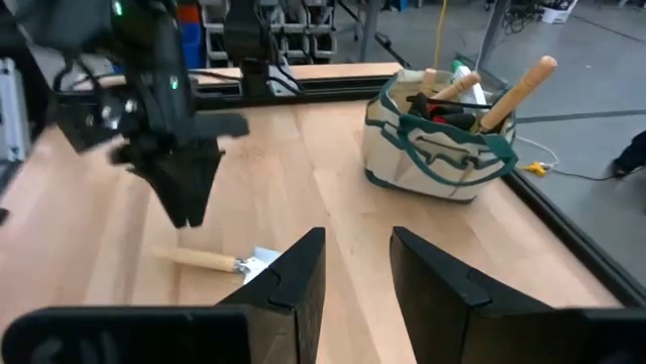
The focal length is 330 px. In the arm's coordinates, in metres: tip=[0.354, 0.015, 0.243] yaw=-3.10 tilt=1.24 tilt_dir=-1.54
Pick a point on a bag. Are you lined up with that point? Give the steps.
Bag: pixel (442, 137)
Where the gripper would land, going straight down: below the image
Error right in the image ≈ 0.132 m
Error up in the image ≈ 0.262 m
Image right, in the arm's axes = (cos(yaw), sin(yaw)) = (cos(-3.10), sin(-3.10)) = (-0.999, -0.042)
Image up, in the arm's axes = (-sin(yaw), cos(yaw)) = (0.042, -0.999)
Move = error right × image right + error up × image up = 0.132 × (-0.999, -0.042) + 0.262 × (0.042, -0.999) = (-0.121, -0.267) m
Goal = tip + move = (0.354, 0.015) + (-0.121, -0.267) = (0.233, -0.252) m
Length of the move = √((-0.121)² + (-0.267)²) = 0.293 m
Lined up (within 0.02 m)? 0.293 ≥ 0.02, so no
